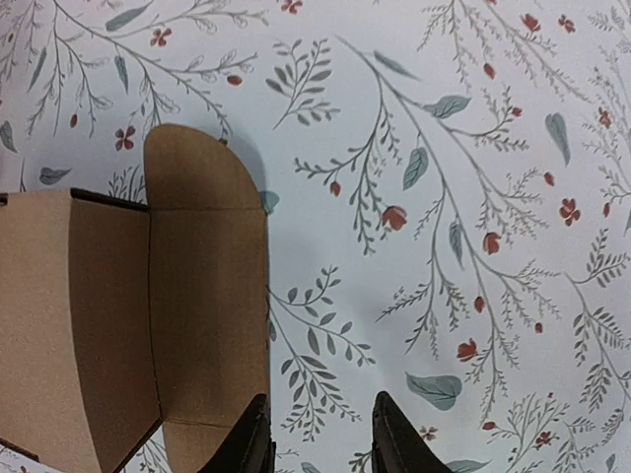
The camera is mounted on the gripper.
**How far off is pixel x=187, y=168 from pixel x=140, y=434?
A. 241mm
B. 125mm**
B

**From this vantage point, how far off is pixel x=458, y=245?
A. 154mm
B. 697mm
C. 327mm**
A

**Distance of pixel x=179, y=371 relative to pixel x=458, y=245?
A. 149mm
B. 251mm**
A

